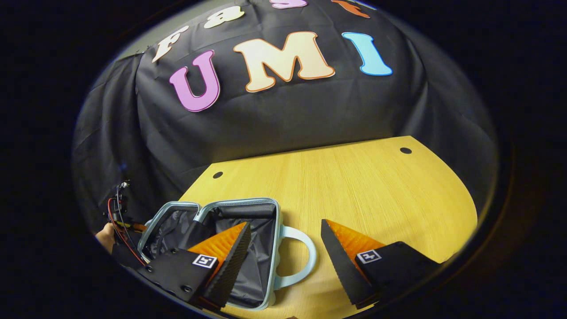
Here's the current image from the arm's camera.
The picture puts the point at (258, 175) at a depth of 56.3 cm.
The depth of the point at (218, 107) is 53.8 cm.
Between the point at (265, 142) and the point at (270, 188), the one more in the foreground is the point at (270, 188).
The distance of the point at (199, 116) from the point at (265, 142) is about 36.6 cm.
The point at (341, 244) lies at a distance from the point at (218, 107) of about 66.4 cm.
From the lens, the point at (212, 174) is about 67.6 cm away.
